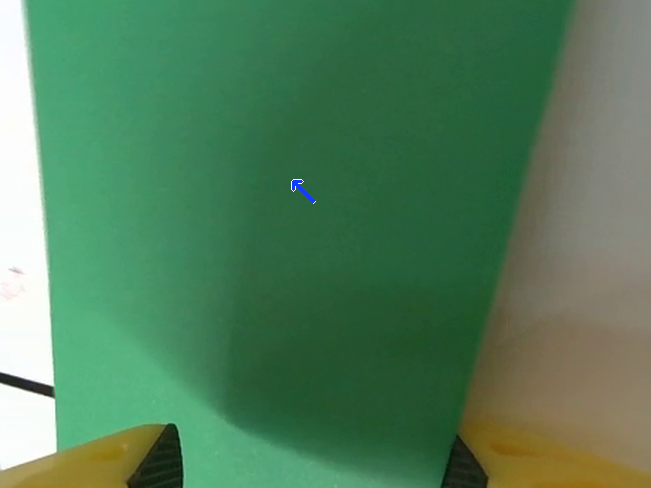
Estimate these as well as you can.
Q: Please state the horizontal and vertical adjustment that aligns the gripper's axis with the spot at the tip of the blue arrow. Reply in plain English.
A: Slide 0.2 cm left and 4.1 cm up.
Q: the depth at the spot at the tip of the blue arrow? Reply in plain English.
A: About 8.9 cm.
